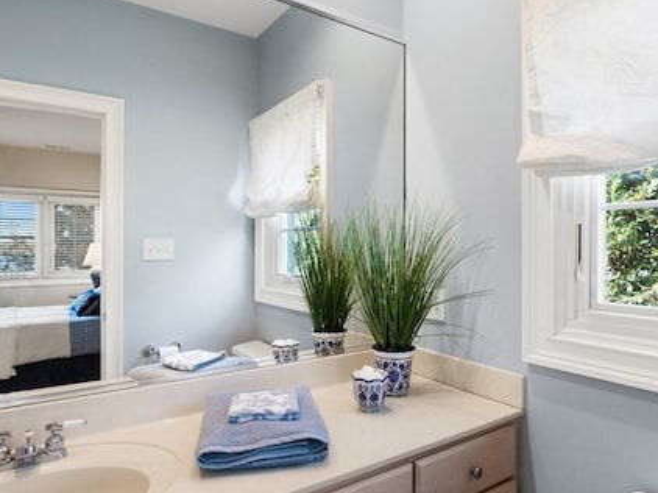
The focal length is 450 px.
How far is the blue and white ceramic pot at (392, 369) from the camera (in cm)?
134.6
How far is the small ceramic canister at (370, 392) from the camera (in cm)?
120.0
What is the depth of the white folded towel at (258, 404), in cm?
104.3
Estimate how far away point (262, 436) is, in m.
0.907
